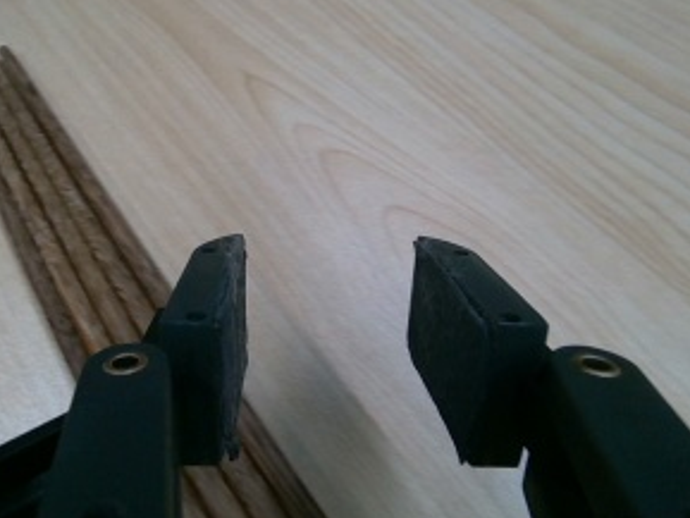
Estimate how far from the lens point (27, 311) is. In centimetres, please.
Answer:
about 13.3 cm
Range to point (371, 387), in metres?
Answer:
about 0.130 m
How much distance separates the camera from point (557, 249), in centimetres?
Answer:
about 15.7 cm
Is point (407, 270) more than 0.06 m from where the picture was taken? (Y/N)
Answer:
Y
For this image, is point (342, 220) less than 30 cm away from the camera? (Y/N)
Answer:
Y
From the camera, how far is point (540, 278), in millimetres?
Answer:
about 151 mm
